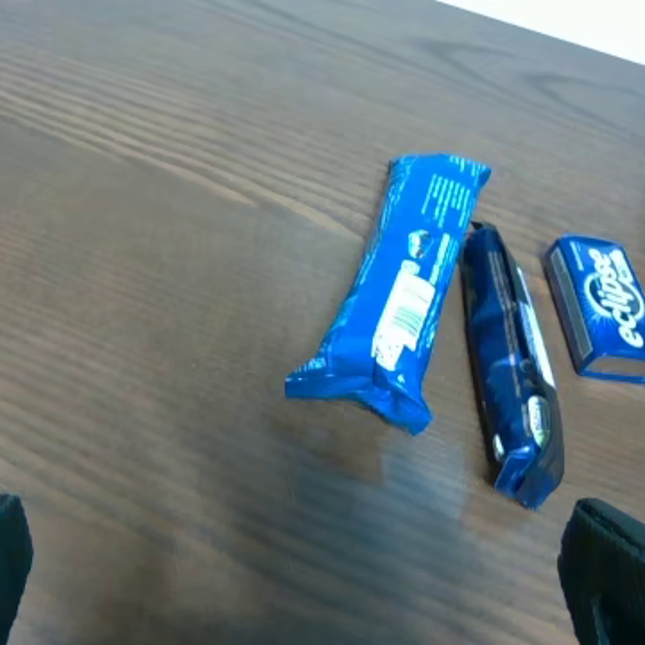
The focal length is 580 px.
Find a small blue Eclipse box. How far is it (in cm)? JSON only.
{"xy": [619, 350], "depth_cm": 26.5}
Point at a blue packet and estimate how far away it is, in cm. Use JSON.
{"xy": [368, 364], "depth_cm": 21.7}
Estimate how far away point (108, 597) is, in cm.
18.8
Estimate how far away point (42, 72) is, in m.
0.36
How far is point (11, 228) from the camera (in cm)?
27.7
